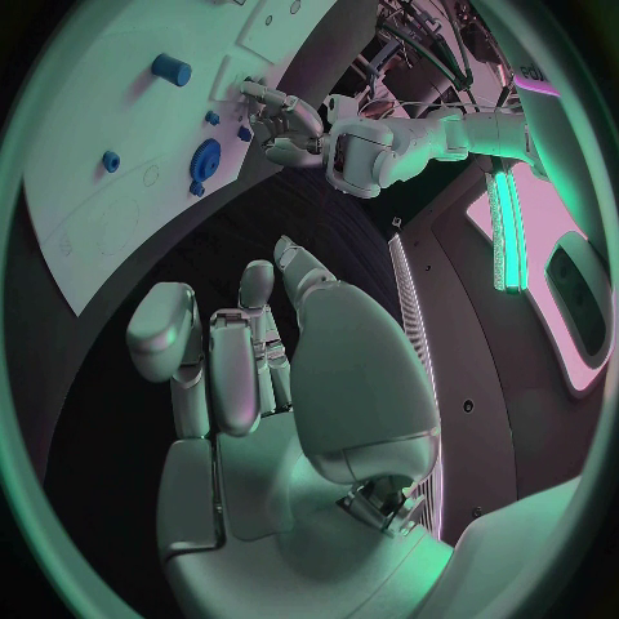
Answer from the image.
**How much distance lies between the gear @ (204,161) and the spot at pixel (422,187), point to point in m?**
3.16

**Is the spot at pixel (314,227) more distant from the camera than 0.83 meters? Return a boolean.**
true

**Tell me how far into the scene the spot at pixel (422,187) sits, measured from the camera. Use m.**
2.17

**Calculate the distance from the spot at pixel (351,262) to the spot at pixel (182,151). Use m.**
1.57

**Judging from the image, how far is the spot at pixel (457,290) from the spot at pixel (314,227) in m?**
1.51

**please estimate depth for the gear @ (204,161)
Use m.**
0.21

